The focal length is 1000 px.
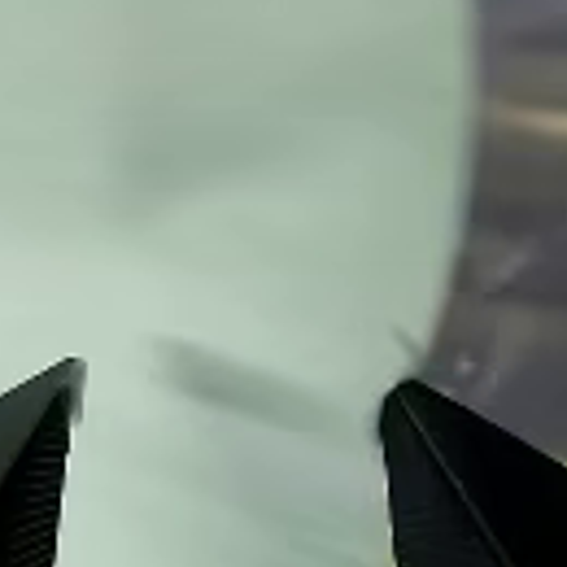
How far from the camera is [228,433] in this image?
9.04 inches

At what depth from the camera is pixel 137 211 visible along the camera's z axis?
0.213 meters

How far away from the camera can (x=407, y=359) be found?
19.4 centimetres

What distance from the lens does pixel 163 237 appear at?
0.212 meters

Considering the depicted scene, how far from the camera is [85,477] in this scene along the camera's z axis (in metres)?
0.265

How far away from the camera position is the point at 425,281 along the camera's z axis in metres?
0.184

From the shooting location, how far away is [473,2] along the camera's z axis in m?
0.155

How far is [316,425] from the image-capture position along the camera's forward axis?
215 millimetres

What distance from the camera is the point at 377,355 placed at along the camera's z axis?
0.649 ft

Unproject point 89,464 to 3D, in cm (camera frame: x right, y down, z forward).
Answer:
(-5.1, 4.8, 26.2)

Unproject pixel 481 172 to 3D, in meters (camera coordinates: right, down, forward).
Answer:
(0.033, -0.019, 0.168)
